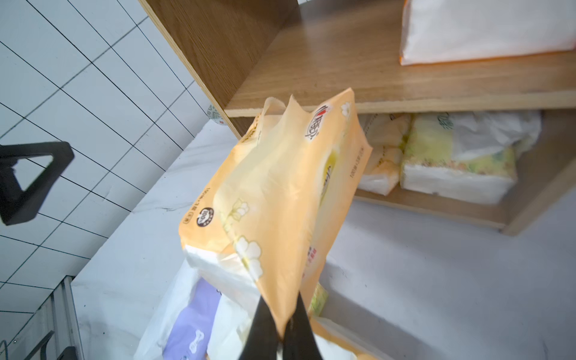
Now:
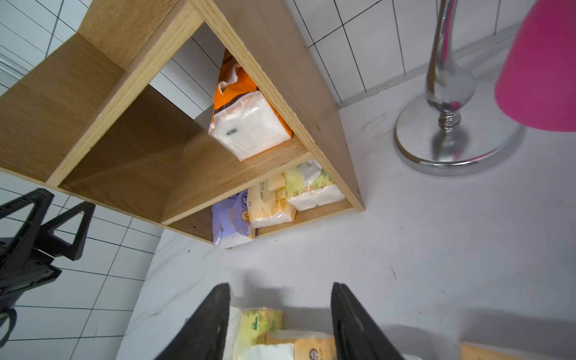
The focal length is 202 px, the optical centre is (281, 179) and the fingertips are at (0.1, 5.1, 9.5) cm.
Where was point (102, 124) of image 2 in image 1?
out of view
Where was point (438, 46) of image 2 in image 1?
out of view
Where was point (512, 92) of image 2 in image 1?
out of view
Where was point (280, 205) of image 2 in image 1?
[385, 167]
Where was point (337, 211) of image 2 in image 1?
[466, 216]
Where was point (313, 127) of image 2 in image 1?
out of view
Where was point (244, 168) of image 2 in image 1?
[394, 79]
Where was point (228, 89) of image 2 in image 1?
out of view
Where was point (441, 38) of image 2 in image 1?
out of view
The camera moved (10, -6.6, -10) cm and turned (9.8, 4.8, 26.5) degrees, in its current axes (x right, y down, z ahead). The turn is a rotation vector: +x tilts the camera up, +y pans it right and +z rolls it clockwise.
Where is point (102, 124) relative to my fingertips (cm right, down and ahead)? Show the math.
Same point in image 1: out of view, so can't triangulate
Depth ~ 19.3 cm
Right of the camera ~ -17.2 cm
Down from the camera ~ -4.9 cm
From the fingertips = (right, down, depth) - fingertips = (-17.2, -4.9, 19.3) - (0.1, 5.1, 9.5) = (-17.3, -10.0, 9.8) cm
Between the fingers? no
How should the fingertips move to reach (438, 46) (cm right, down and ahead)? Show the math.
Same point in image 1: out of view, so can't triangulate
Depth ~ 20.7 cm
Right of the camera ~ 16.2 cm
Down from the camera ~ -12.8 cm
From the fingertips = (right, down, depth) - fingertips = (16.2, -12.8, 20.7) - (0.1, 5.1, 9.5) = (16.1, -17.9, 11.2) cm
Between the fingers? no
